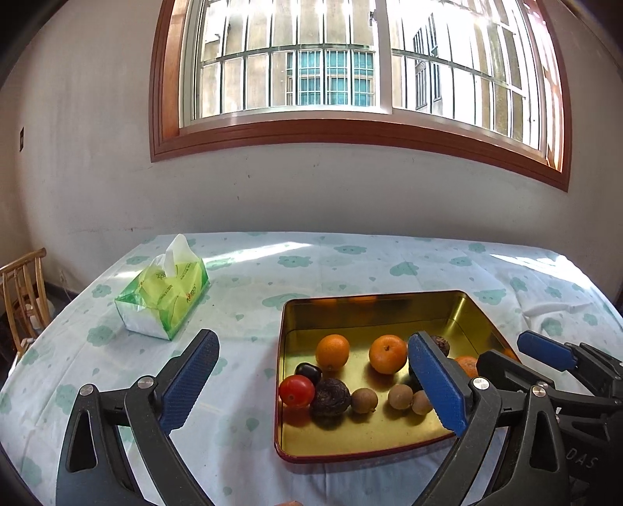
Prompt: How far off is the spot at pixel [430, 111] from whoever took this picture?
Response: About 0.662 meters from the camera.

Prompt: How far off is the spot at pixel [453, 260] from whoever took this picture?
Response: About 0.453 meters from the camera.

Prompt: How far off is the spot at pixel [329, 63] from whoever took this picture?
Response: About 0.625 meters from the camera.

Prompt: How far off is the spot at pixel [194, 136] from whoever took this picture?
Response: About 0.582 meters from the camera.

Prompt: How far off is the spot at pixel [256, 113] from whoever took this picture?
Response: About 0.659 meters from the camera.

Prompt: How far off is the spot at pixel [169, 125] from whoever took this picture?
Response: About 0.601 meters from the camera.

